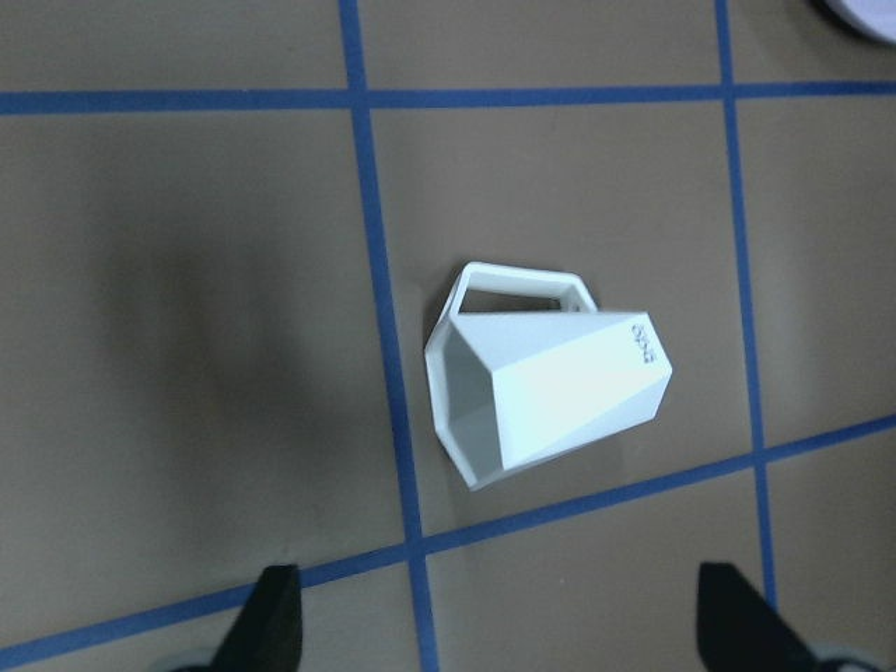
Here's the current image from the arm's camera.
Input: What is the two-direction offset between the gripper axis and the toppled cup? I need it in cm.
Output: Right 3 centimeters, up 2 centimeters.
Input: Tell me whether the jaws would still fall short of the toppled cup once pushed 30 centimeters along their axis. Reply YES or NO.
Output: NO.
